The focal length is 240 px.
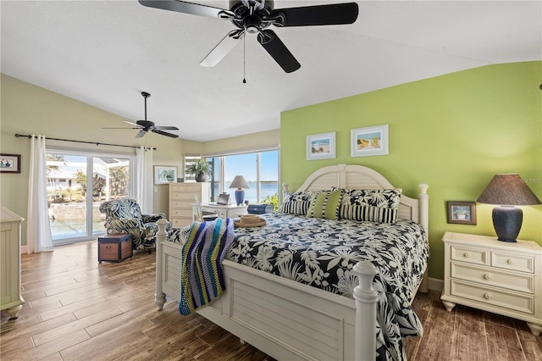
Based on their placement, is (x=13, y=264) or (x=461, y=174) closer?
(x=13, y=264)

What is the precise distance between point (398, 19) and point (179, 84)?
9.73 ft

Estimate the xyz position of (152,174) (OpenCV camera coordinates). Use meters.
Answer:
(-2.95, -0.16, 5.89)

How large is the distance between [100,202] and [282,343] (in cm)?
540

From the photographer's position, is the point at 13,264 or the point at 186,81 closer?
the point at 13,264

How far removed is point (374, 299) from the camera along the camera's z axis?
113cm

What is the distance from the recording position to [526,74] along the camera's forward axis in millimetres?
2416

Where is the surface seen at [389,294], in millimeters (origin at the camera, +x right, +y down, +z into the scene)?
(634, 611, 1276)

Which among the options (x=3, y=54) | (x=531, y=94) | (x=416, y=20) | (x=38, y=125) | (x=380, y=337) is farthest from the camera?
(x=38, y=125)

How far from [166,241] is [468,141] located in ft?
11.4

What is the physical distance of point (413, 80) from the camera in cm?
300

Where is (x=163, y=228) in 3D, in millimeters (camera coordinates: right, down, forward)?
(-1122, 501, 2490)

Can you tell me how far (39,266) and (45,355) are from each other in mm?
2543

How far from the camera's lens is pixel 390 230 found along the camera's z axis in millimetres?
2232

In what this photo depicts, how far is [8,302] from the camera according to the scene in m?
2.13

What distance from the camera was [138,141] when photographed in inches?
223

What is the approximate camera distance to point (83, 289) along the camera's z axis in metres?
2.81

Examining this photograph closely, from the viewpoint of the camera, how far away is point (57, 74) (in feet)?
12.8

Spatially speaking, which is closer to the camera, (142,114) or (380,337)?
(380,337)

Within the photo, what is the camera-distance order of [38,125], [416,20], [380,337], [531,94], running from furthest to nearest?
1. [38,125]
2. [531,94]
3. [416,20]
4. [380,337]

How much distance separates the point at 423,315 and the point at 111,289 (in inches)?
135

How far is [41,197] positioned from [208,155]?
348cm

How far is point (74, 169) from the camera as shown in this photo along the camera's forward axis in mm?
4918
